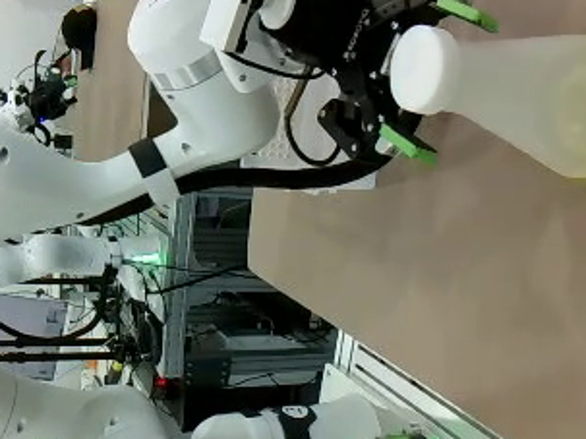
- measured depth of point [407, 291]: 689 millimeters
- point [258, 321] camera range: 2490 millimeters
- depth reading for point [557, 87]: 416 millimeters
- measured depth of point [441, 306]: 639 millimeters
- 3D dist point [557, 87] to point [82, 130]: 2364 millimeters
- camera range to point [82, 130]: 2561 millimeters
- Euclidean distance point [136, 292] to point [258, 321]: 658 millimeters
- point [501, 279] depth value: 572 millimeters
